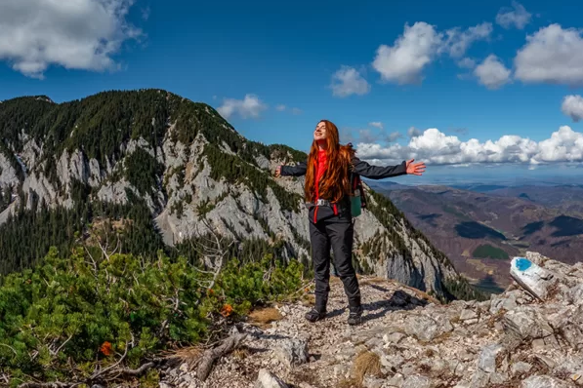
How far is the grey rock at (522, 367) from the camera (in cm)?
496.9
